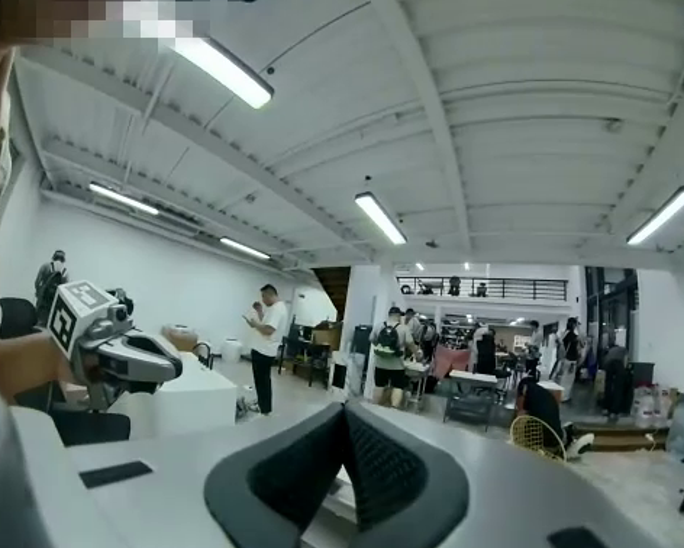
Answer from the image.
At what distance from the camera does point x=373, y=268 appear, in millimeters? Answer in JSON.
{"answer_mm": 4877}
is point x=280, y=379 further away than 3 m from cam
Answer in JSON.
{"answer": true}
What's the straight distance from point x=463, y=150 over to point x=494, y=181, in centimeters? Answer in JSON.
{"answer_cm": 56.6}
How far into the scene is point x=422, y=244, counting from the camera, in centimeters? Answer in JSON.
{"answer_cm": 379.8}
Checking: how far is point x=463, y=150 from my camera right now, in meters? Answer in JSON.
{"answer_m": 1.646}
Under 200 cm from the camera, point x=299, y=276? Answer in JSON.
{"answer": false}
